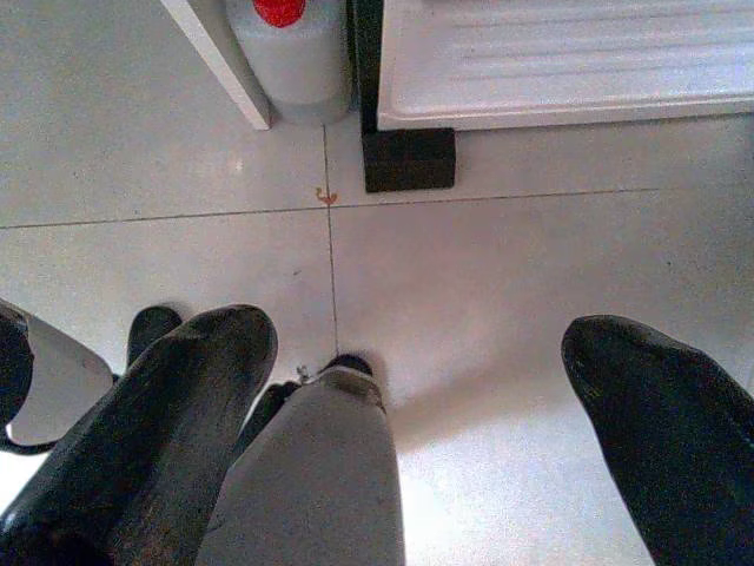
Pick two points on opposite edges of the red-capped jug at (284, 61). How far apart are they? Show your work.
Actual size ≈ 10.0 cm
Edges: (247, 61), (350, 61)
Size in the image = 350 - 247 = 103 px
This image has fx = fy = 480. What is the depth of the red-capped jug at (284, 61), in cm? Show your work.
Depth = focal length · actual size / size in the image = 480 · 10.0 / 103 = 46.6 cm
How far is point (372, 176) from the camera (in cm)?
58.5
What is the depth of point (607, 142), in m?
0.626
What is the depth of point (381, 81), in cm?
45.6
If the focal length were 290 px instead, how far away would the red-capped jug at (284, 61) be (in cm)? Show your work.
Depth = focal length · actual size / size in the image = 290 · 10.0 / 103 = 28.2 cm
